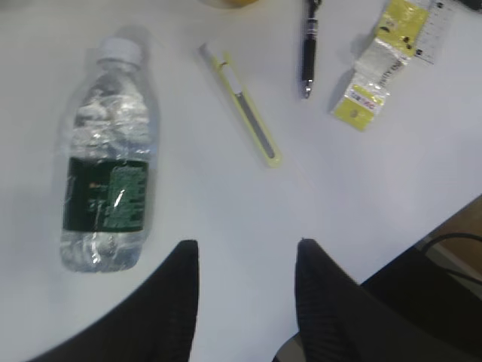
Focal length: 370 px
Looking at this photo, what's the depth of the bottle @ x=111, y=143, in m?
0.278 m.

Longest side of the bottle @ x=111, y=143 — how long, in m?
0.180 m.

